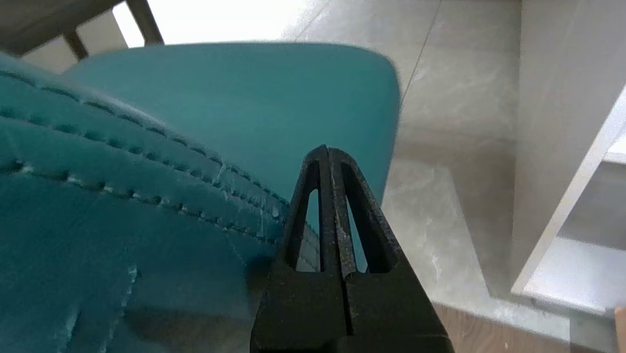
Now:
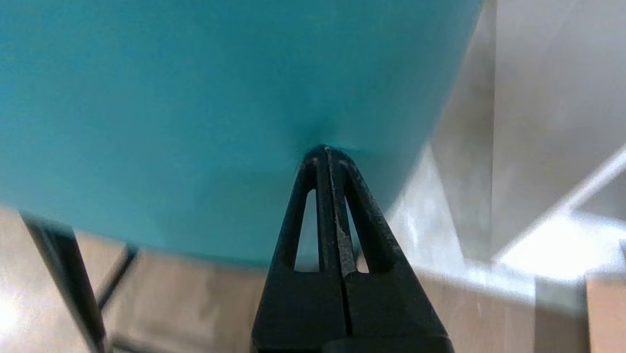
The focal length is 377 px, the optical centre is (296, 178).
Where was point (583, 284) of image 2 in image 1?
[612, 314]
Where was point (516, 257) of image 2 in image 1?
[534, 284]
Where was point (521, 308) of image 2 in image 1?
[554, 349]
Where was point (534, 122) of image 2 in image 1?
[543, 155]
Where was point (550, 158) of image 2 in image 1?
[553, 180]
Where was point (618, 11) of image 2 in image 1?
[589, 44]
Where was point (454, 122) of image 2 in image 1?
[479, 170]
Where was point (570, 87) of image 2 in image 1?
[564, 115]
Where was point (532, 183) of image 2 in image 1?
[542, 207]
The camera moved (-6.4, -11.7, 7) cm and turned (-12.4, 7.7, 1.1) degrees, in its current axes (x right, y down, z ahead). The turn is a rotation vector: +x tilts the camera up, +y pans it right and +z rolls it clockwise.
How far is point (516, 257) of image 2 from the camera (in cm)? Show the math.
In image 1: (534, 284)
Lens distortion: small
Without the rotation = (534, 284) rotated by (12.4, -7.7, -1.1) degrees = (463, 192)
Shift in y = 192 − 257 = -65 px
Pixels from centre = 192 − 178 = 14 px
Depth = (focal length × move down − pixels from centre × move ahead) ÷ shift = (377 × (-11.7) − 14 × 7) ÷ (-65) = (-4410.9 − 98) ÷ (-65) = -4508.9 ÷ (-65) = 69.4 cm
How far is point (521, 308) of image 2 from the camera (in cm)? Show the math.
In image 1: (554, 349)
Lens distortion: small
Without the rotation = (554, 349) rotated by (12.4, -7.7, -1.1) degrees = (474, 246)
Shift in y = 246 − 308 = -62 px
Pixels from centre = 246 − 178 = 68 px
Depth = (focal length × move down − pixels from centre × move ahead) ÷ shift = (377 × (-11.7) − 68 × 7) ÷ (-62) = (-4410.9 − 476) ÷ (-62) = -4886.9 ÷ (-62) = 78.8 cm
